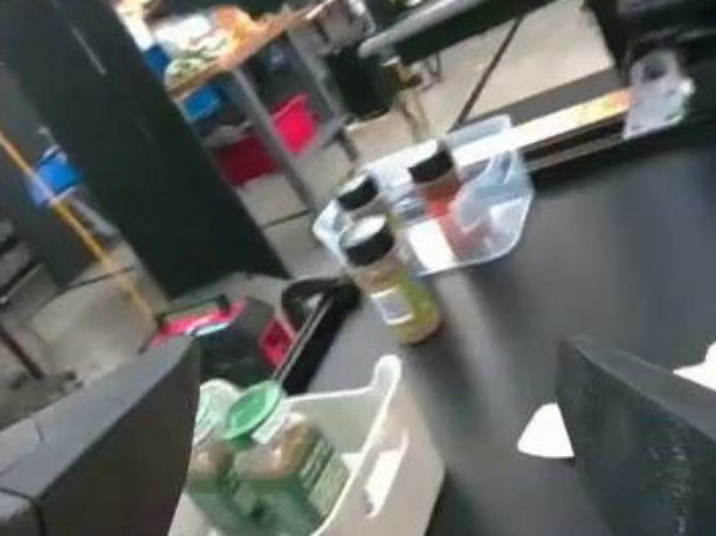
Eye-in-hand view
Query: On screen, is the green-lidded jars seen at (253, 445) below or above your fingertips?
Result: In the photo, the green-lidded jars seen at (253, 445) is below the fingertips.
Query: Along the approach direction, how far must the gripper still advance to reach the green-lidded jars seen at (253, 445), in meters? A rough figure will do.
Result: 0.21 meters or so.
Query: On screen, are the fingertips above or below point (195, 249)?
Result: The fingertips appear below point (195, 249) in the picture.
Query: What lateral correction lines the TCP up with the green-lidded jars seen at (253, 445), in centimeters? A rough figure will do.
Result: 5 centimeters to the left, approximately.
